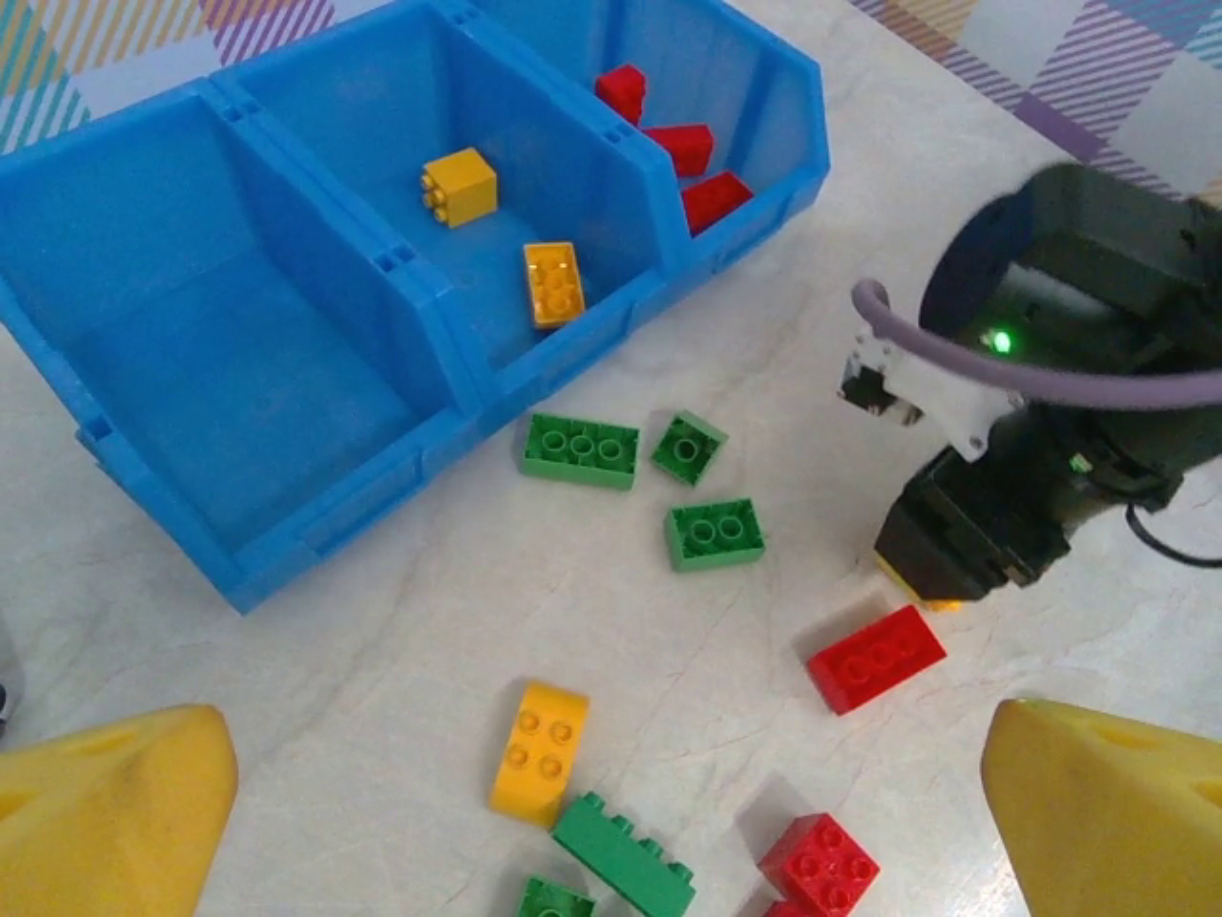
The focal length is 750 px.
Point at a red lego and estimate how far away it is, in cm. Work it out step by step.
Pixel: (898, 648)
Opposite edges: (819, 690), (928, 628)
Size in pixels = √((928 − 819)² + (690 − 628)²) = 125 px
Physical size ≈ 6.7 cm
Depth = focal length × physical size / size in pixels = 750 × 6.7 / 125 = 40.2 cm
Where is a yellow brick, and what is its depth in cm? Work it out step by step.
Pixel: (545, 736)
Opposite edges: (520, 818), (561, 690)
Size in pixels = √((561 − 520)² + (818 − 690)²) = 134 px
Physical size ≈ 5.9 cm
Depth = focal length × physical size / size in pixels = 750 × 5.9 / 134 = 33.0 cm
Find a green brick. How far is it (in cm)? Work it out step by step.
Pixel: (655, 887)
Opposite edges: (607, 882), (643, 839)
Size in pixels = √((643 − 607)² + (882 − 839)²) = 56 px
Physical size ≈ 2.2 cm
Depth = focal length × physical size / size in pixels = 750 × 2.2 / 56 = 29.5 cm
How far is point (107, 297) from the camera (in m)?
0.44
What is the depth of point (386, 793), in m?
0.35
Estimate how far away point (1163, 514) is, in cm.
47.1
